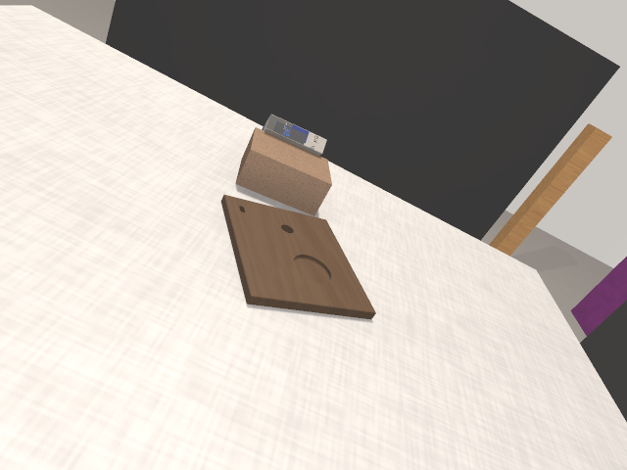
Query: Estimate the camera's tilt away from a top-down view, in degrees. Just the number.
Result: 63
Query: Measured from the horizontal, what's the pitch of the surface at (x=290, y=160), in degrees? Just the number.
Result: 0
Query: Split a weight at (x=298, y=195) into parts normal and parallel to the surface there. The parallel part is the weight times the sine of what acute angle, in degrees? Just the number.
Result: 90
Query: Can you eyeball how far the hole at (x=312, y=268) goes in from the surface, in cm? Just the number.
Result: 0.3
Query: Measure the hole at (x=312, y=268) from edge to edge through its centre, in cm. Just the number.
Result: 3.6
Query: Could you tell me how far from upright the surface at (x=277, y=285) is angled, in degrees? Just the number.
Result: 90
